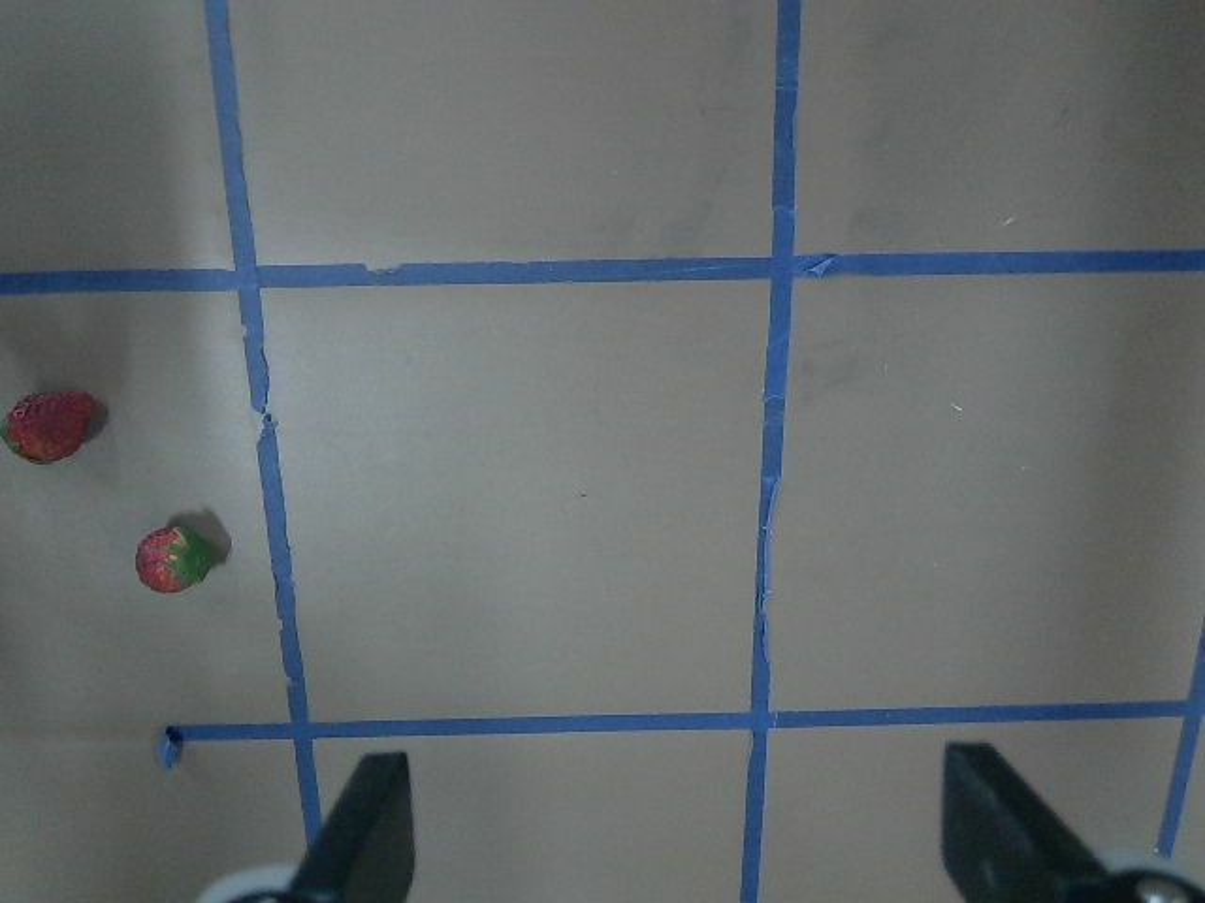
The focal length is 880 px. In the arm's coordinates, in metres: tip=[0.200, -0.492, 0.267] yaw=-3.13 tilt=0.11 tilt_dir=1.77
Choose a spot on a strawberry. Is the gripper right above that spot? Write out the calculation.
Strawberry: at (44, 427)
Going straight down, the gripper lands at: (623, 455)
Gap right in the image ≈ -0.256 m
Gap up in the image ≈ 0.026 m
Image right, in the arm's axes = (cos(yaw), sin(yaw)) = (cos(-3.13), sin(-3.13)) = (-1.000, -0.012)
Image up, in the arm's axes = (-sin(yaw), cos(yaw)) = (0.012, -1.000)
Move = gap right × image right + gap up × image up = -0.256 × (-1.000, -0.012) + 0.026 × (0.012, -1.000) = (0.256, -0.023) m
Target = tip + move = (0.200, -0.492) + (0.256, -0.023) = (0.456, -0.515) m
Length of the move = √(0.256² + (-0.023)²) = 0.257 m
Lined up (within 0.02 m)? 0.257 ≥ 0.02, so no
